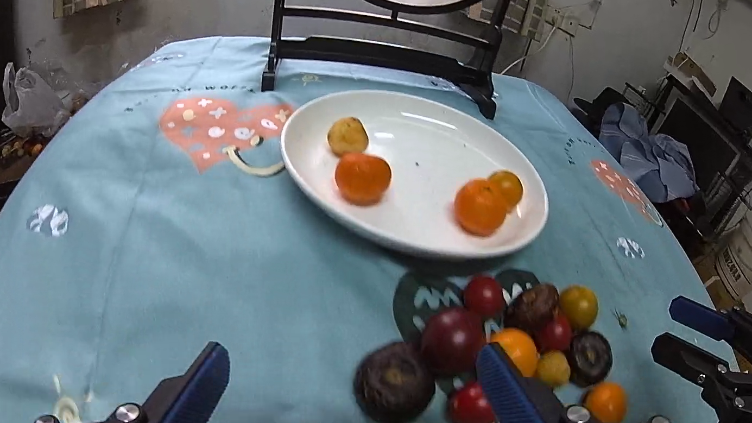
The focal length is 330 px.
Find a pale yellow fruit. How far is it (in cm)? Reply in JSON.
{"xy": [347, 137], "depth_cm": 28.9}
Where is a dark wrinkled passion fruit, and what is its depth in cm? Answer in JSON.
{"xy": [395, 386], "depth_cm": 16.2}
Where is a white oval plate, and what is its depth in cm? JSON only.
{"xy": [434, 149], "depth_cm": 35.0}
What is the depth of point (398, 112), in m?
0.372
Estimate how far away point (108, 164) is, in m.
0.248
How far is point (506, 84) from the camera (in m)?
0.611
